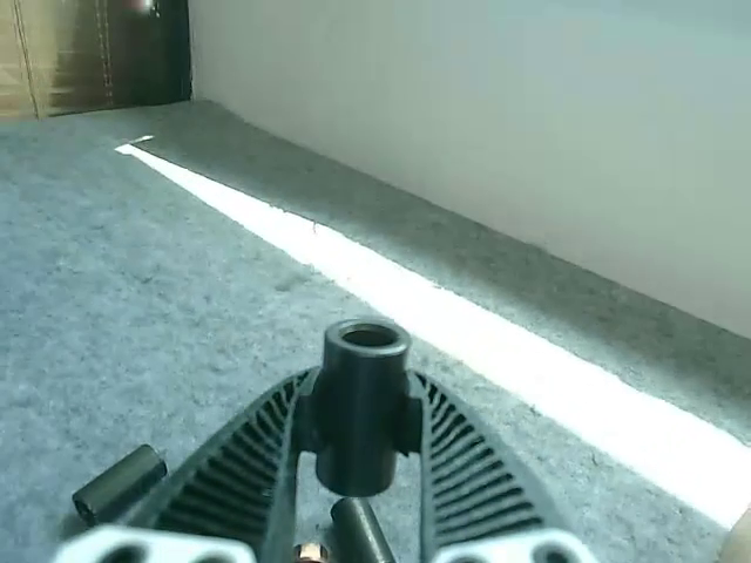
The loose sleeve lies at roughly 0.22m from the camera.
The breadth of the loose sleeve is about 0.02m.
